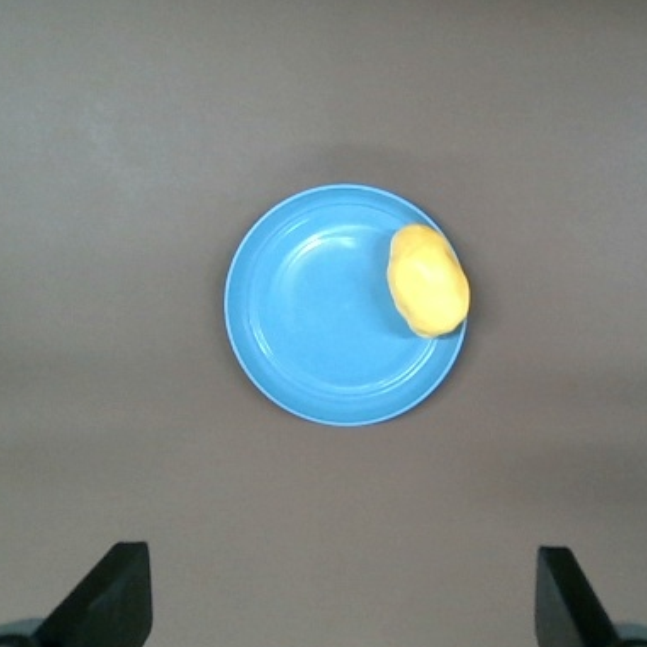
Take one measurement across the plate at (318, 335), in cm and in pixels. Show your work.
Actual size ≈ 20.1 cm
Edges: (309, 191), (371, 424)
Size in pixels = sqrt((371 - 309)^2 + (424 - 191)^2) = 241 px
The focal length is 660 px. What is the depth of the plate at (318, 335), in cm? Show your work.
Distance from the camera = focal length * actual size / size in pixels = 660 * 20.1 / 241 = 55.0 cm
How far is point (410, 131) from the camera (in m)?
0.546
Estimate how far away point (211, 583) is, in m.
0.591
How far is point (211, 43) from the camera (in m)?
0.539
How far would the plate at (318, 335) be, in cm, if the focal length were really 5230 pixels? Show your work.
Distance from the camera = focal length * actual size / size in pixels = 5230 * 20.1 / 241 = 436.2 cm
